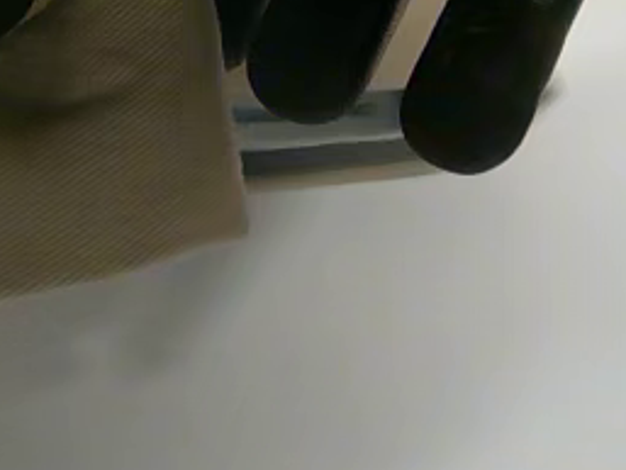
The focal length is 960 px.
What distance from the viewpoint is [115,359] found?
1.083 feet

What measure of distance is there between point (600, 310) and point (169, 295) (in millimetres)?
178

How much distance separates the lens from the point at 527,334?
39.4 cm

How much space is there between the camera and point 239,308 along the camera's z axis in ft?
1.147

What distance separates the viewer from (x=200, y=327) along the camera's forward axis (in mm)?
343

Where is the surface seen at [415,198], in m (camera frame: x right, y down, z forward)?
(0.039, -0.015, 0.384)

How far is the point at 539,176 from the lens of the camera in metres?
0.407

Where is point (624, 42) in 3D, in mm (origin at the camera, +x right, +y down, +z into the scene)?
(133, -84, 432)

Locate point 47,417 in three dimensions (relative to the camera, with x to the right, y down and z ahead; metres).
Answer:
(-0.089, 0.061, 0.319)

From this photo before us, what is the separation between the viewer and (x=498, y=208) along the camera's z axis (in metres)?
0.398

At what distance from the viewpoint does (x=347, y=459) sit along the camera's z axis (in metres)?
0.359

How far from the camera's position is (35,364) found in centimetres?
32.0

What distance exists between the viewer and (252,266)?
35.3 centimetres
